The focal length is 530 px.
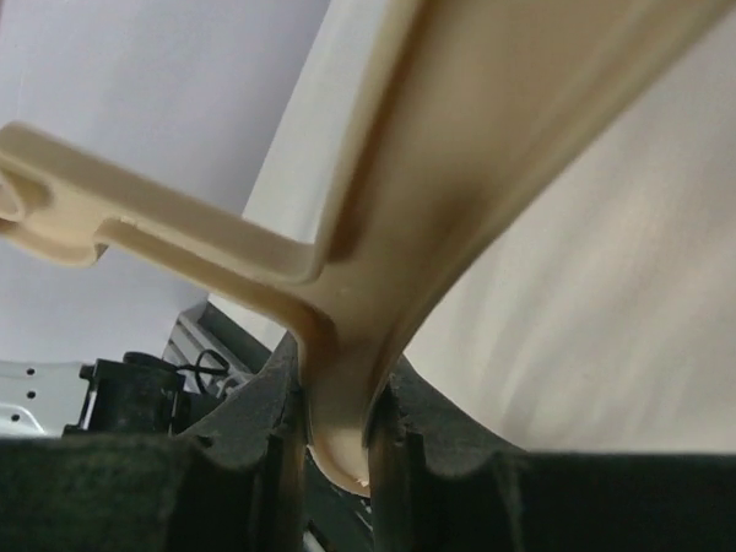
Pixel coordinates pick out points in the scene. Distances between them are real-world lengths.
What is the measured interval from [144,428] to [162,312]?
15.12 inches

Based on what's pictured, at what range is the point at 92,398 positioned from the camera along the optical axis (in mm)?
397

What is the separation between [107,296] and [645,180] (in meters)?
0.68

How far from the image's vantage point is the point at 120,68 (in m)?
0.67

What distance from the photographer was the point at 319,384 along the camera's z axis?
3.98 inches

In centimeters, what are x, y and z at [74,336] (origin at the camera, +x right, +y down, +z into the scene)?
(-40.3, 8.3, 70.5)

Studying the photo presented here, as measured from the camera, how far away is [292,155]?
64.0cm

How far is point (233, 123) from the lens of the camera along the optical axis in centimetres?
76.1

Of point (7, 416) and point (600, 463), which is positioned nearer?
point (600, 463)

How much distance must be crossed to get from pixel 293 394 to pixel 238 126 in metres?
0.73

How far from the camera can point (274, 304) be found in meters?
0.09

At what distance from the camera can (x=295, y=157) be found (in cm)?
63.4

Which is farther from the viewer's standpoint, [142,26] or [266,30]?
[266,30]

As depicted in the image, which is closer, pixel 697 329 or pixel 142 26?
pixel 697 329

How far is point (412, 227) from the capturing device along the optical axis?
0.08 m

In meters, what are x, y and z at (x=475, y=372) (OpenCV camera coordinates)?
(0.063, 0.057, 0.314)

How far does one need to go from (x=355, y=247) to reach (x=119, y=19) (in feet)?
2.40
